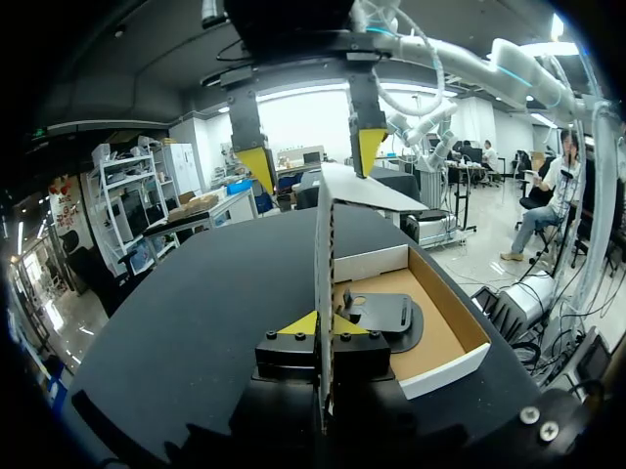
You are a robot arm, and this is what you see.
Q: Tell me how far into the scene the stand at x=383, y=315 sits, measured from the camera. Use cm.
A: I'd estimate 22.0cm.
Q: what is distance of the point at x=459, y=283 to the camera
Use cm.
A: Depth: 123.9cm.
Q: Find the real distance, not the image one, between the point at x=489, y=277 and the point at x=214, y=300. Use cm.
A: Around 174.9cm, point to point.
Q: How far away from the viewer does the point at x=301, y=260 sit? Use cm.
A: That's 39.9cm.
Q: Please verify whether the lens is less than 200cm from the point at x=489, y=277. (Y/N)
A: Y
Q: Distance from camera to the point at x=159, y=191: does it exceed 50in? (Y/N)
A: Y
